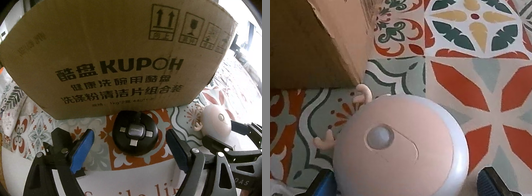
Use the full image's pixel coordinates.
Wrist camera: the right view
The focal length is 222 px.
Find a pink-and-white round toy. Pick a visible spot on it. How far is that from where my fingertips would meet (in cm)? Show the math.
Where the fingertips would meet: at (408, 173), depth ≈ 12.9 cm
Pink-and-white round toy: at (403, 152), depth ≈ 9.7 cm
Ahead = object depth − fingertip depth = 9.7 − 12.9 = -3.2 cm
Right of the fingertips ≈ -0.2 cm
Down from the fingertips ≈ -1.9 cm
Distance = √(ahead² + right² + down²) = √((-3.2)² + (-0.2)² + (-1.9)²) = 3.7 cm
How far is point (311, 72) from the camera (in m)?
0.136
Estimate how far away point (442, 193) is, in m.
0.095
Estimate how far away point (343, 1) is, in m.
0.110
